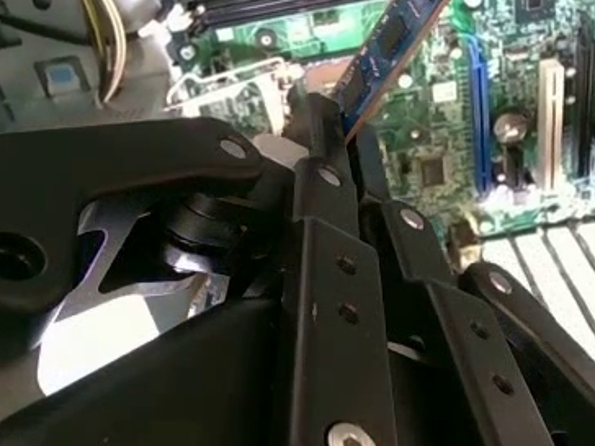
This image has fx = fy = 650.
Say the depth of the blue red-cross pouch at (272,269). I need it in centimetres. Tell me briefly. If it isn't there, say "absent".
absent

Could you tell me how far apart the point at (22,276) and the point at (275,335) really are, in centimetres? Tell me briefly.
Estimated: 3.1 cm.

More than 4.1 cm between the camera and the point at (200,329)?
Yes.

